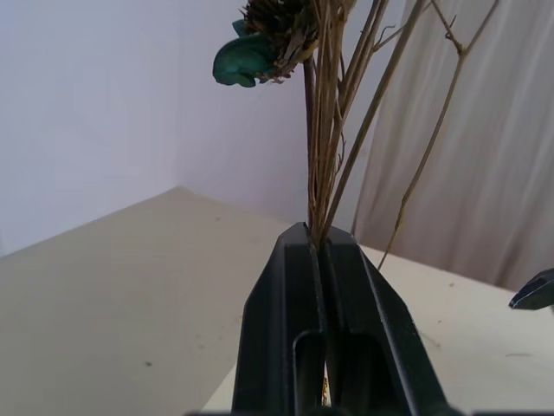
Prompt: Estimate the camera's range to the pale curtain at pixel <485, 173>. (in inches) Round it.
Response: 49 inches

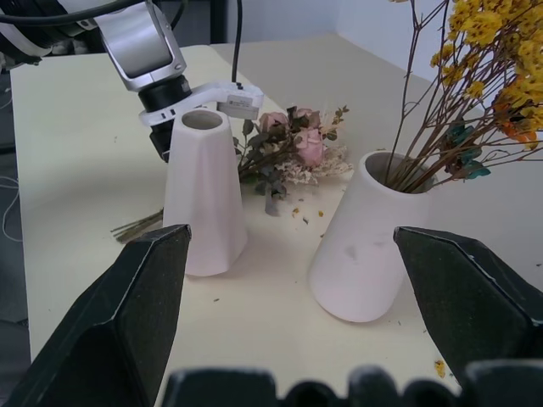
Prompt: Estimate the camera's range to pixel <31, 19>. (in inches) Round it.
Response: 10 inches

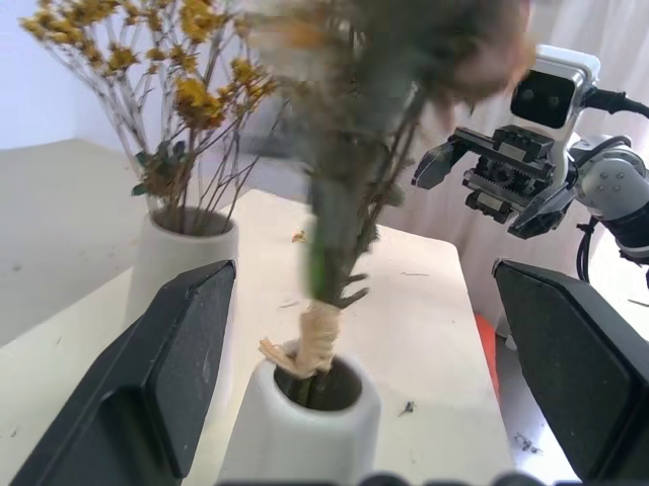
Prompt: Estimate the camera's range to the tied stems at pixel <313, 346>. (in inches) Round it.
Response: 5 inches

